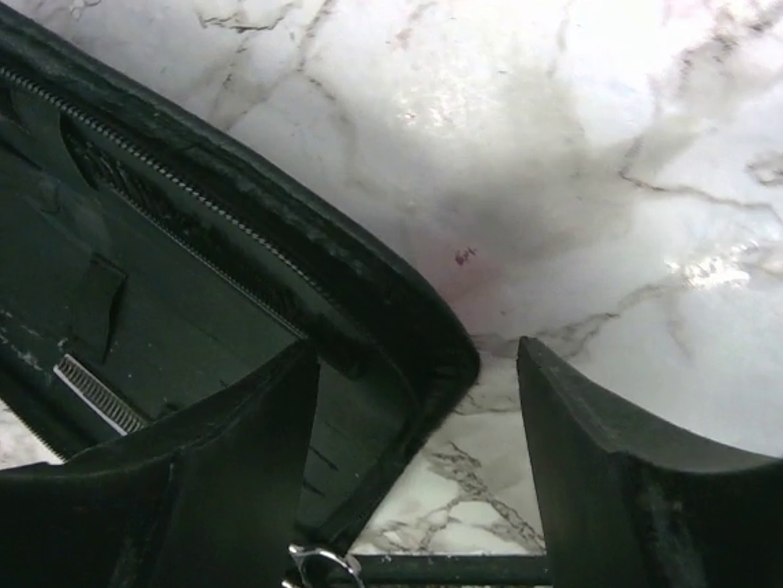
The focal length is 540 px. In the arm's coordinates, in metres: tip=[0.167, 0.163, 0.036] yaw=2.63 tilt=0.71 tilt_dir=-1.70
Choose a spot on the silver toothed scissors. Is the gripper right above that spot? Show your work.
Silver toothed scissors: at (332, 583)
Going straight down, the gripper lands at: (442, 327)
Gap right in the image ~ -0.047 m
Gap up in the image ~ -0.112 m
Image right, in the arm's axes = (cos(yaw), sin(yaw)) = (cos(2.63), sin(2.63)) = (-0.872, 0.490)
Image up, in the arm's axes = (-sin(yaw), cos(yaw)) = (-0.490, -0.872)
Move = gap right * image right + gap up * image up = -0.047 * (-0.872, 0.490) + (-0.112) * (-0.490, -0.872) = (0.096, 0.075) m
Target = tip + move = (0.167, 0.163) + (0.096, 0.075) = (0.263, 0.238) m
Distance to move = sqrt(0.096**2 + 0.075**2) = 0.122 m
Lined up (within 0.02 m)? 0.122 >= 0.02, so no
